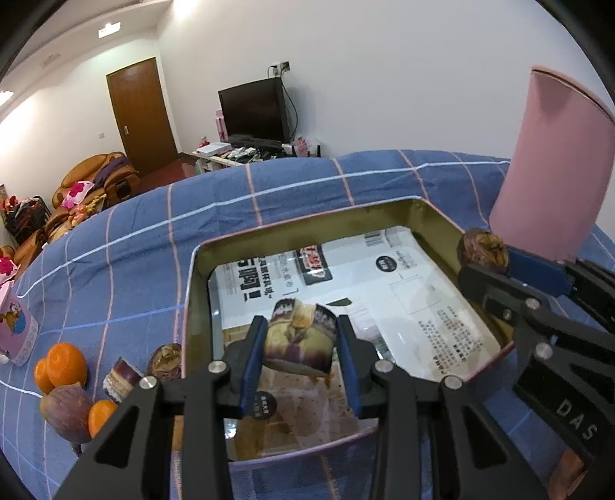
Estimate how far the point at <408, 210> lies from the point at <196, 359> in the physical scene. Don't use digits.
Answer:
Twenty-one centimetres.
ok so the point at <314, 79> and the point at <329, 245>, which one is further away from the camera in this shot
Answer:
The point at <314, 79>.
From the camera, how far is the point at <499, 294>? Don't use digits.
Answer:
Seven centimetres.
whats closer to the camera the point at <367, 122> or the point at <408, 210>
Answer:
The point at <408, 210>.
The point at <314, 79> to the point at <367, 122>, how far? Don't use digits.
Answer:
Forty-three centimetres.
I wonder if the point at <140, 110> is further away from the camera than the point at <196, 359>. True or false?
Answer:
True.
distance the point at <499, 294> and the point at <140, 110>
Don't use digits.
Answer:
Four hundred forty-five centimetres.
